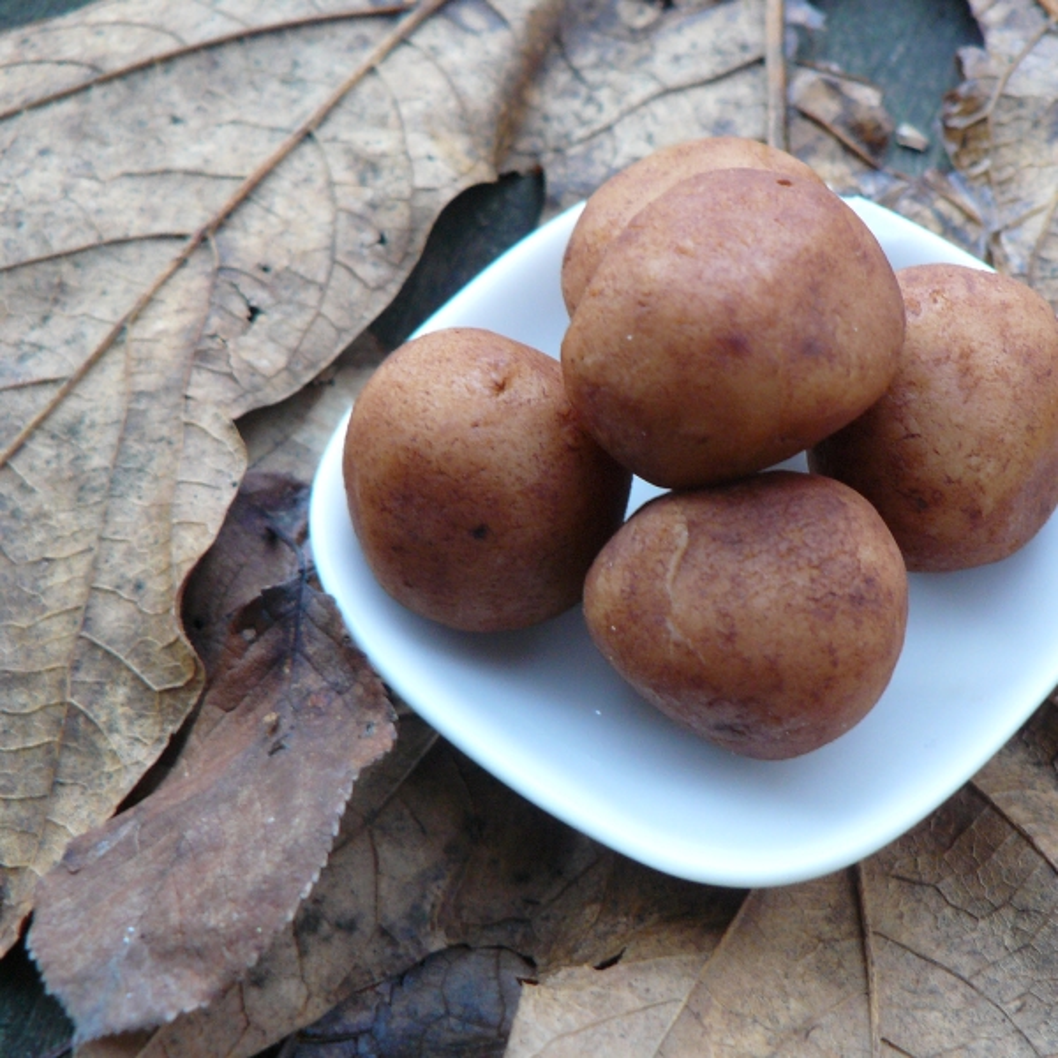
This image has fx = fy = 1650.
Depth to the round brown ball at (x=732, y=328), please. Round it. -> 5 in
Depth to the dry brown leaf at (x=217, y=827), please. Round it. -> 6 in
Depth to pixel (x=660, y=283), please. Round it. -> 5 in
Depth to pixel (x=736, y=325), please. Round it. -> 5 in
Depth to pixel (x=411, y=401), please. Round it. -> 5 in
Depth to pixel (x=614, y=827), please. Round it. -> 5 in
